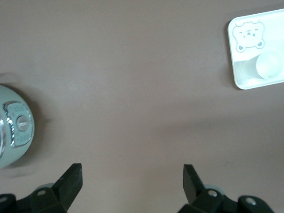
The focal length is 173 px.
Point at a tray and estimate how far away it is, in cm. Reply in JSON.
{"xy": [234, 66], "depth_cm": 53.8}
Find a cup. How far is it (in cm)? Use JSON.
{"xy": [268, 66], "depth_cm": 46.4}
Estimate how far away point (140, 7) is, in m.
0.513
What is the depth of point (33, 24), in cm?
50.4
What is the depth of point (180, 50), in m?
0.531
